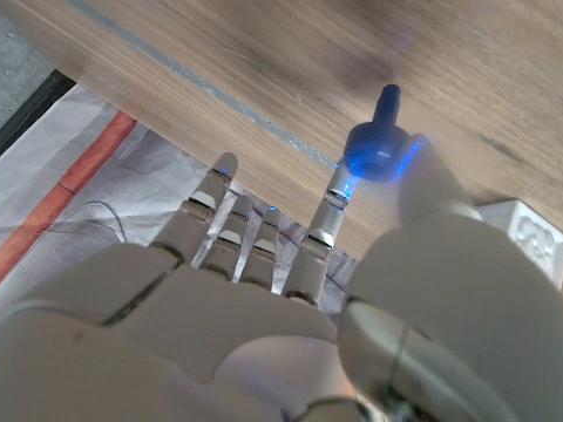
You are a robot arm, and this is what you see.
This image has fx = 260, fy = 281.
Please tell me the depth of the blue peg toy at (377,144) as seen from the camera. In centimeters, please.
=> 12.7 centimeters
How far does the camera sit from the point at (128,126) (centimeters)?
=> 50.7 centimeters
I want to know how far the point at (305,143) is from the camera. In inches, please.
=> 10.4 inches
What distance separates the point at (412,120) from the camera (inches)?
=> 7.0 inches
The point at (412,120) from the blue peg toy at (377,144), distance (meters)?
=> 0.069 meters
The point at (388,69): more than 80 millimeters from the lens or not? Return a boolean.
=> true
